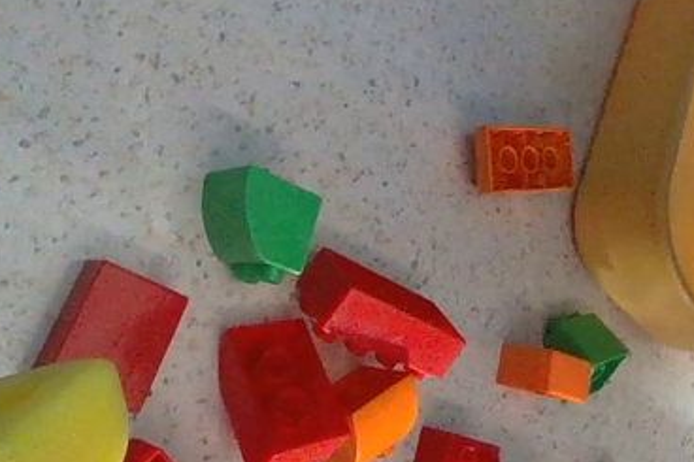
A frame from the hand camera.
1. If the gripper was sweeping rightward in the camera view to line up with the green curved brick at pixel (261, 217) and stopped now, which describes its error, overshot or stopped short?
A) overshot B) stopped short
A) overshot
2. To guide a person at the camera from the red lego at pixel (357, 306) to the orange brick at pixel (521, 159), do I say go right or left?
A) left B) right
B) right
3. In the camera's view, shifting the gripper which way, left or right, would widen the sideways gap to the orange brick at pixel (521, 159)?
A) right B) left
B) left
